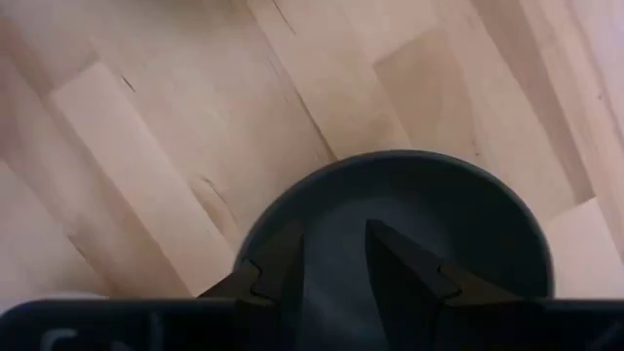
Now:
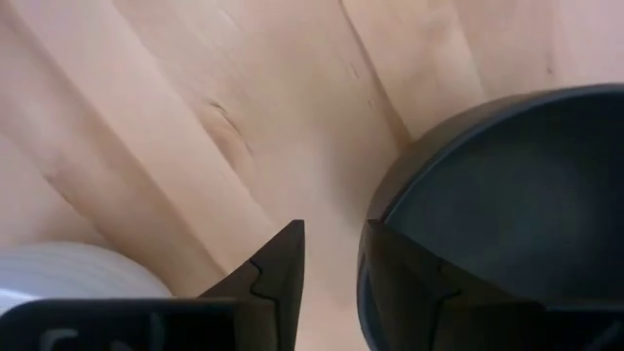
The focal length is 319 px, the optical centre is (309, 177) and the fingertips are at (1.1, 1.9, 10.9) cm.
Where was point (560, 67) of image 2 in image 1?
[483, 152]
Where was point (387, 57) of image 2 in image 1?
[342, 143]
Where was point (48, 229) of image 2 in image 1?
[62, 277]
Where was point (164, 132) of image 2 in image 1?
[165, 200]
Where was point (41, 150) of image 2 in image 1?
[68, 216]
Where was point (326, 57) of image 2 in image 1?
[294, 144]
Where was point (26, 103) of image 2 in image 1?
[60, 178]
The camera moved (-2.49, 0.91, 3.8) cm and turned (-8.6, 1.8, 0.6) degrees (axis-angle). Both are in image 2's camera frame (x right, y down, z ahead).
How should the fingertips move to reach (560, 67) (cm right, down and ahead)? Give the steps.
Match in image 1: (483, 152)
Lens distortion: small
Corrected for the turn = (483, 152) rotated by (8.6, -1.8, -0.6) degrees = (474, 102)
Disparity in x = 474 - 560 = -86 px
Pixels from centre = 474 - 309 = 165 px
Depth = (focal length × move right - pixels from centre × move ahead) / disparity = (319 × (-2.49) - 165 × 3.8) / (-86) = (-794.31 - 627) / (-86) = -1421.31 / (-86) = 16.5 cm
Right of the camera ≈ 13.2 cm
Down from the camera ≈ -5.8 cm
From the fingertips = (right, down, depth) - fingertips = (13.2, -5.8, 16.5) - (1.1, 1.9, 10.9) = (12.1, -7.7, 5.6) cm
Would closing now pinch that exact spot? no
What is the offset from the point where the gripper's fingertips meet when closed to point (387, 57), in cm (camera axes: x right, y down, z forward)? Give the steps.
Match in image 1: (342, 143)
Lens distortion: small
Corrected for the turn = (342, 143) rotated by (8.6, -1.8, -0.6) degrees = (332, 93)
Disparity in x = 332 - 387 = -55 px
Pixels from centre = 332 - 309 = 23 px
Depth = (focal length × move right - pixels from centre × move ahead) / disparity = (319 × (-2.49) - 23 × 3.8) / (-55) = (-794.31 - 87.4) / (-55) = -881.71 / (-55) = 16.0 cm
Right of the camera = (x - centre x) × depth / focal length = (387 - 309) × 16.0 / 319 = 3.9 cm
Down from the camera = (y - centre y) × depth / focal length = (57 - 177) × 16.0 / 319 = -6.0 cm
From the fingertips = (right, down, depth) - fingertips = (3.9, -6.0, 16.0) - (1.1, 1.9, 10.9) = (2.8, -7.9, 5.1) cm
Would closing now pinch that exact spot? no
